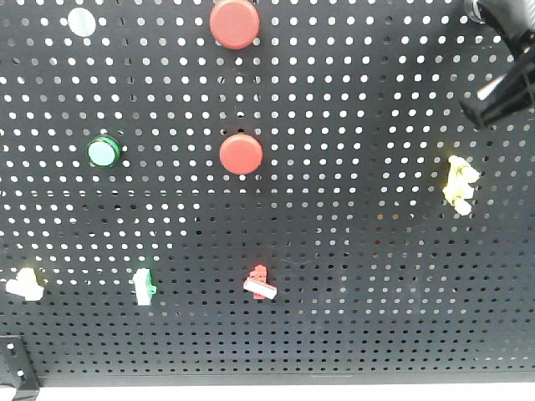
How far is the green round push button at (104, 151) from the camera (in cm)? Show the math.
Endpoints: (104, 135), (104, 167)
Actual span ≈ 2.9 cm
Apparent span = 167 - 135 = 32 px
Focal length ≈ 410 px
Depth = focal length * actual span / apparent span = 410 * 2.9 / 32 = 37.2 cm
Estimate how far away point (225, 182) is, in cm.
40.8
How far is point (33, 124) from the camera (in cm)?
37.9
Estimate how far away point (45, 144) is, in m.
0.387
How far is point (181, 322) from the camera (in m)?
0.487
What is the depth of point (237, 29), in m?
0.324
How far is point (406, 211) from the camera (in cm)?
42.8
